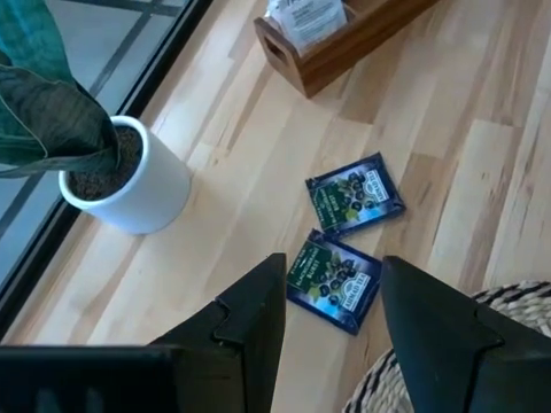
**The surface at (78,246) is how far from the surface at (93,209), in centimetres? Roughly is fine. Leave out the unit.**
10

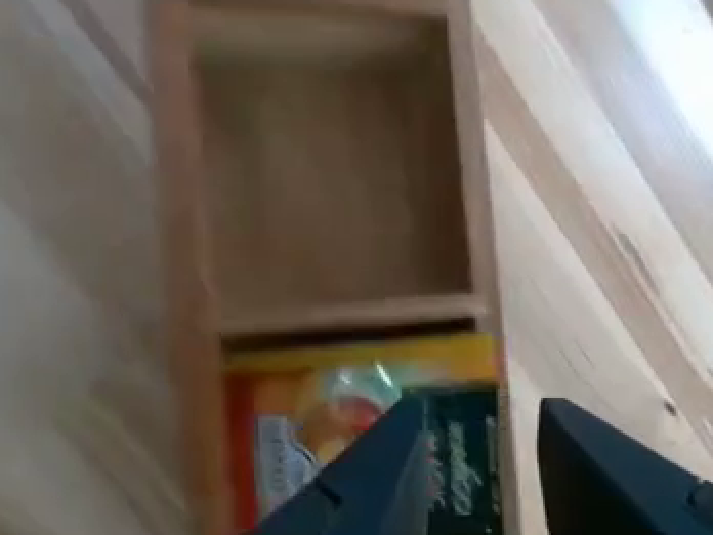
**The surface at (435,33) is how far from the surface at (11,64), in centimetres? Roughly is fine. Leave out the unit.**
11

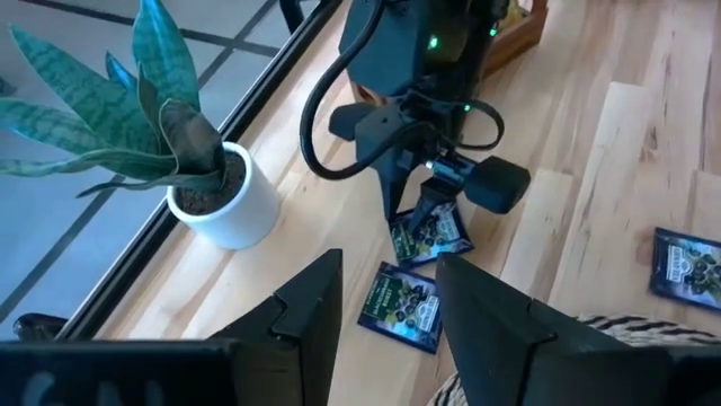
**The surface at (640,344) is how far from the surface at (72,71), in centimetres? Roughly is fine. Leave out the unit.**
48

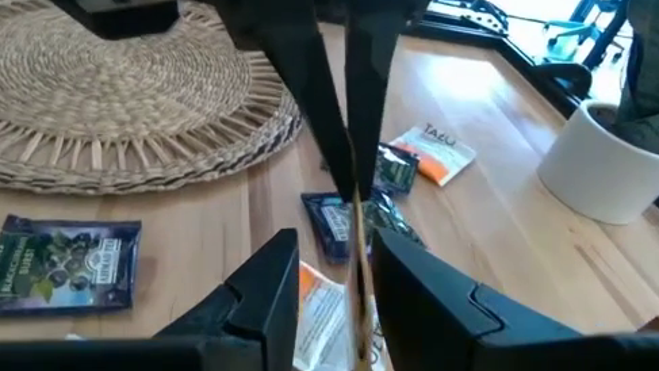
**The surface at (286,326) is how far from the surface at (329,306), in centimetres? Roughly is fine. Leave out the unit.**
19

